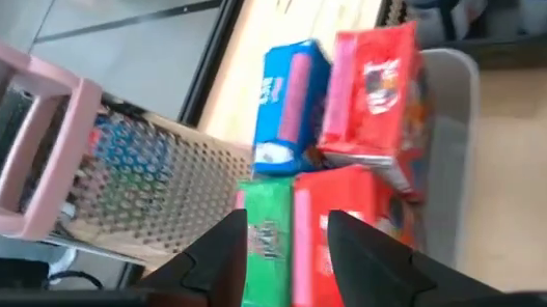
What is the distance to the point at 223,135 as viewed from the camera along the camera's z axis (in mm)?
404

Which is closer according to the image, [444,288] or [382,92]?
[444,288]

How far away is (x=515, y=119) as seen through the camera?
0.245m

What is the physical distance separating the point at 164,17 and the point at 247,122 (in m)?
2.260

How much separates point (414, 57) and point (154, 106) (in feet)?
6.653

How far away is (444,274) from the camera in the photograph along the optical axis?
64 millimetres

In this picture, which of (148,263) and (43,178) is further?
(148,263)

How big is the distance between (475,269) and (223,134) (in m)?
0.283

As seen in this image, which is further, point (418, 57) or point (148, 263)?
point (148, 263)

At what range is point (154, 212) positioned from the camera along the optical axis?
0.252 meters

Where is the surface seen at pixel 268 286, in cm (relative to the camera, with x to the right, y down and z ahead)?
(-0.3, 6.5, 16.1)

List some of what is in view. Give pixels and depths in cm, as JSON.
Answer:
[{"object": "green packet", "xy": [267, 233], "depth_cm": 17.1}, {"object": "blue packet", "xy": [288, 110], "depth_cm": 18.7}]

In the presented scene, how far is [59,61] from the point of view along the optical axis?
313.1 cm

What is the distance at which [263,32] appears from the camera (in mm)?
428

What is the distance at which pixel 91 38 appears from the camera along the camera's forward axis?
2.894 metres

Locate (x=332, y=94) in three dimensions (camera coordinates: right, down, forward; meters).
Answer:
(0.032, -0.032, 0.185)

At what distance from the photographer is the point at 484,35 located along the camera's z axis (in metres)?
0.259

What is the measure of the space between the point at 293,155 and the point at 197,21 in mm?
2133
